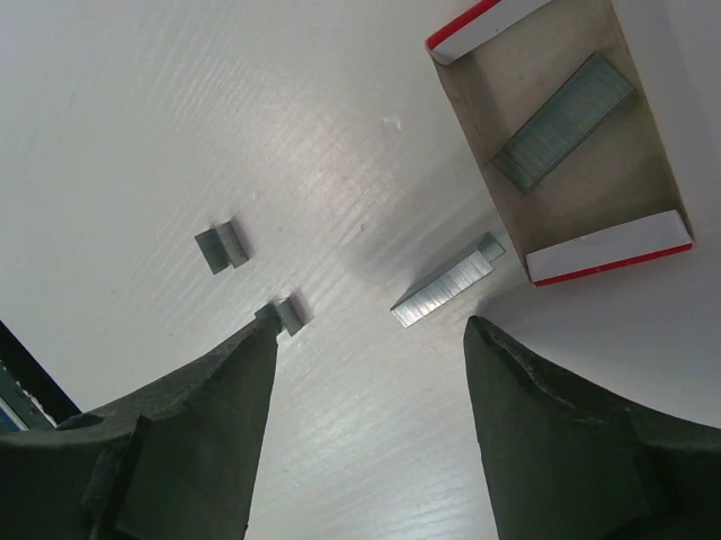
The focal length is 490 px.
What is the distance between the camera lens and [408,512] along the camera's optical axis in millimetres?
203

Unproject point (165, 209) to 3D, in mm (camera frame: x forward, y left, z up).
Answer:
(197, 78, 24)

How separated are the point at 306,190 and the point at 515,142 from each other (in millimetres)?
69

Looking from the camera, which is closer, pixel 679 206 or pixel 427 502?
pixel 679 206

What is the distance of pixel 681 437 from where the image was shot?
0.059 meters

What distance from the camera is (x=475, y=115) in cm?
12.4

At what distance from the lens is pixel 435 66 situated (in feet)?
0.380

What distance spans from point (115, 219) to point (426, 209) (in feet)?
0.480

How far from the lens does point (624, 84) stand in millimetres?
105

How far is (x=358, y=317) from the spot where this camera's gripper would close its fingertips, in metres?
0.022

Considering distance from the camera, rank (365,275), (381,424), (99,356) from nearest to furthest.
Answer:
(365,275) → (381,424) → (99,356)

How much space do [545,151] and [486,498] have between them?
0.130 meters

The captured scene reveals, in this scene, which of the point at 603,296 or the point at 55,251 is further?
the point at 55,251

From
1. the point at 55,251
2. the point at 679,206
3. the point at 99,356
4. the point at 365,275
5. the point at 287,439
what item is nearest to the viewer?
the point at 679,206

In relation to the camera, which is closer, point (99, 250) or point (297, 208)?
point (297, 208)

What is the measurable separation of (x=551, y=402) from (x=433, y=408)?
9.5 cm

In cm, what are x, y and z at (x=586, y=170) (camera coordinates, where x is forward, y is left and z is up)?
(11.6, -5.5, 2.4)

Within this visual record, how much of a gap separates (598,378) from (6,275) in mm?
313

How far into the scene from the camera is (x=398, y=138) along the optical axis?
5.40 inches

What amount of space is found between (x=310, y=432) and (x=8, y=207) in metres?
0.195

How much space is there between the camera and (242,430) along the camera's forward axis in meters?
0.110

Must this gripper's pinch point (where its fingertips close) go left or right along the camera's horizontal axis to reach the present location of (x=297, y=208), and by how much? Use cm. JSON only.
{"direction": "left", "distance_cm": 2.4}

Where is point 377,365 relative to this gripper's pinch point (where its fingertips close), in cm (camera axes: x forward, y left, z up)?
(2.7, -0.3, -1.7)

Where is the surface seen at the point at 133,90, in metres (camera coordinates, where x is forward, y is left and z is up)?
(0.178, 0.082, 0.065)

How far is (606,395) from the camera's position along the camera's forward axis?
0.085 m

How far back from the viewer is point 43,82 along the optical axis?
0.656 ft

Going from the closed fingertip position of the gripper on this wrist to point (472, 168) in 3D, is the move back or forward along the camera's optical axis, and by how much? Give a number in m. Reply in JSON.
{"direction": "back", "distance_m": 0.019}
